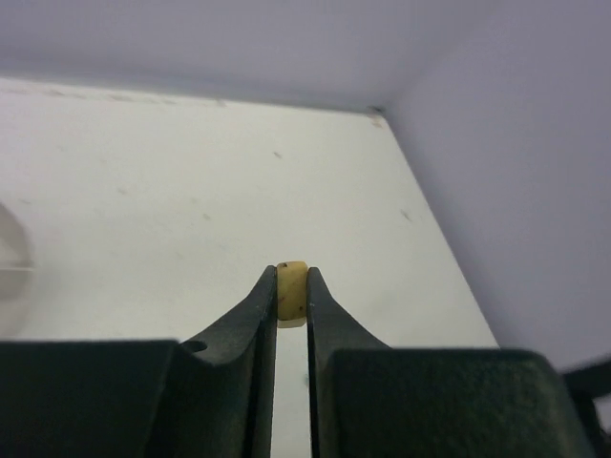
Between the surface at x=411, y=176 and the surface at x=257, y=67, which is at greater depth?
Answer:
The surface at x=411, y=176 is farther.
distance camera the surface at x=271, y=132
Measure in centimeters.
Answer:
It's 65.0 centimetres away.
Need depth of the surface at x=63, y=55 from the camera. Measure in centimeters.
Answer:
The depth is 47.1 centimetres.
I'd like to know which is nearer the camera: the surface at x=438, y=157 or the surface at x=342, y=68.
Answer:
Pretty sure it's the surface at x=342, y=68.
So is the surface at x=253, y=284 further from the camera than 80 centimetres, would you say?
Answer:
No
